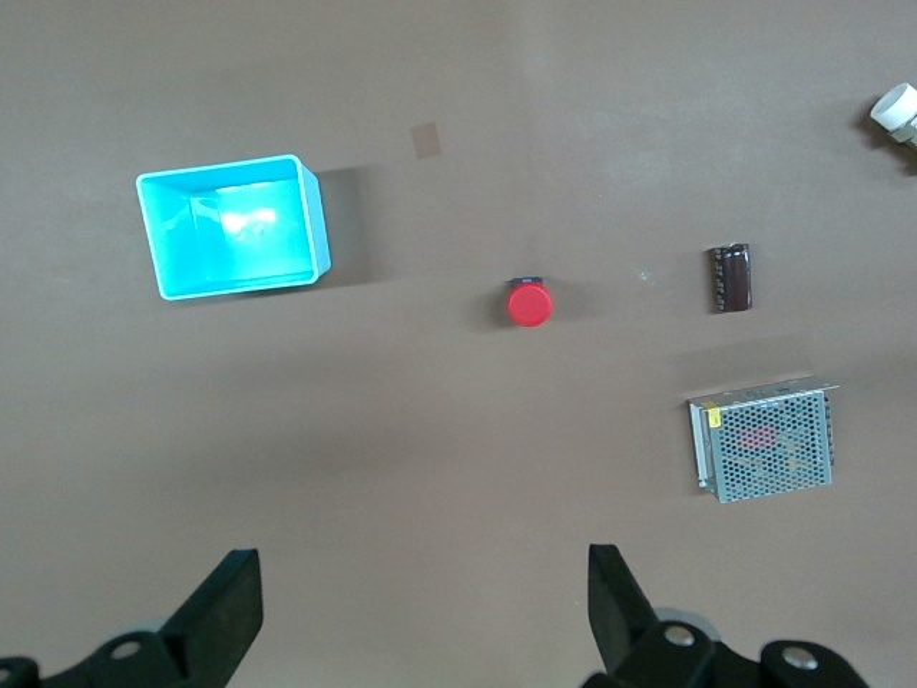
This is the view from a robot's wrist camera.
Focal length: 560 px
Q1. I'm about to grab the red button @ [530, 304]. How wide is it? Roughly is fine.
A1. Around 4 centimeters

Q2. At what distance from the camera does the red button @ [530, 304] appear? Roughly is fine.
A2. Around 48 centimeters

